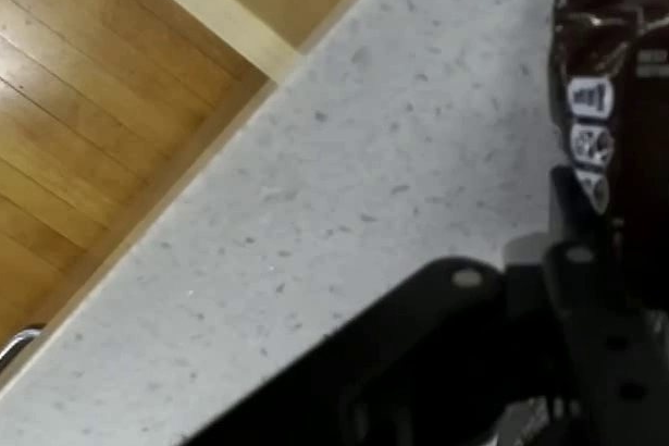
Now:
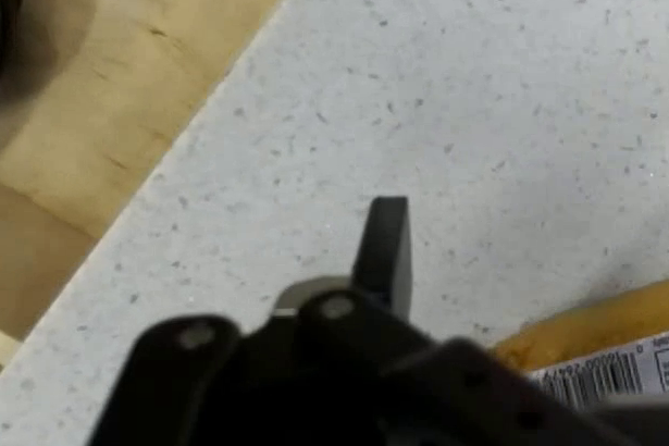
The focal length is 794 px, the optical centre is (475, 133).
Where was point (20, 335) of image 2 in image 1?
[297, 43]
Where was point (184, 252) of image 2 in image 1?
out of view
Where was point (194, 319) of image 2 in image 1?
on the gripper
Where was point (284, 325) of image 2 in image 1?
on the gripper
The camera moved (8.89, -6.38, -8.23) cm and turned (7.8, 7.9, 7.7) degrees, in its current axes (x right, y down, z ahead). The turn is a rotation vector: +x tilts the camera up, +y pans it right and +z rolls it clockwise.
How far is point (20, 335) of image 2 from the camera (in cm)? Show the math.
Match in image 1: (297, 43)
Lens distortion: small
With the camera's turn undone = (297, 43) rotated by (-7.8, -7.9, -7.7) degrees = (175, 183)
Disparity in x = 175 − 20 = 155 px
Pixels from centre = 175 − 475 = -300 px
Depth = (focal length × move right − pixels from centre × move ahead) ÷ disparity = (794 × 8.89 − (-300) × (-8.23)) ÷ 155 = (7058.66 − 2469) ÷ 155 = 4589.66 ÷ 155 = 29.6 cm
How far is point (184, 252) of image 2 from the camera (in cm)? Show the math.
Match in image 1: out of view, so can't triangulate
Depth ≈ 23.1 cm
